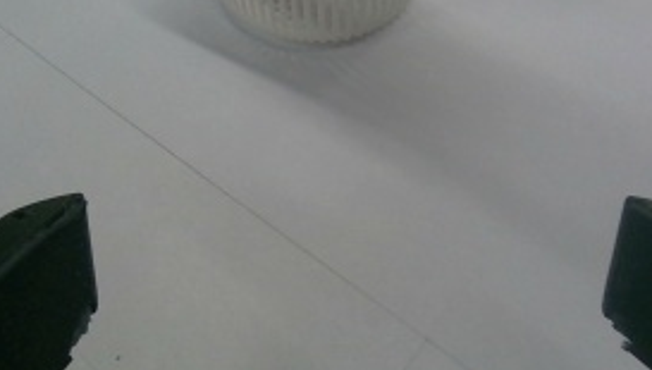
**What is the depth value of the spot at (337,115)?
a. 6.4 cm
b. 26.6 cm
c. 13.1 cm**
b. 26.6 cm

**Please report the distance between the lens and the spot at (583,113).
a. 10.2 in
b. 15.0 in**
a. 10.2 in

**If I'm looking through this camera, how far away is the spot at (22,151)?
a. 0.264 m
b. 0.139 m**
a. 0.264 m

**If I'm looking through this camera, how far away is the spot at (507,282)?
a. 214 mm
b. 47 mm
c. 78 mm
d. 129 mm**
a. 214 mm

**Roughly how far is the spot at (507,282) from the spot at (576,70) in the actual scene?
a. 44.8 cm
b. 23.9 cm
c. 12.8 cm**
c. 12.8 cm

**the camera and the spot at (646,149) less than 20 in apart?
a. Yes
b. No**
a. Yes

